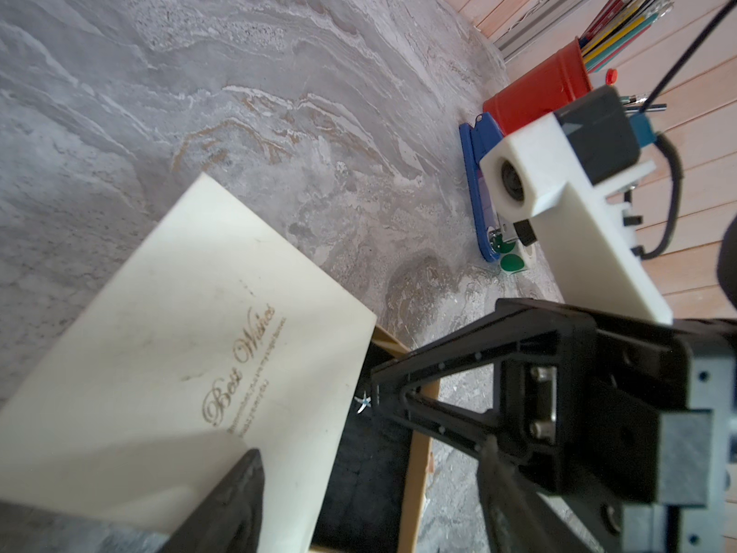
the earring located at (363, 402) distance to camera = 0.147 meters
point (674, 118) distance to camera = 0.502 meters
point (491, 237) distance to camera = 0.335 meters
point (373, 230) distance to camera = 0.218 meters
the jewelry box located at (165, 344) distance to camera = 0.089 meters
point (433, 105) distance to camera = 0.329 meters
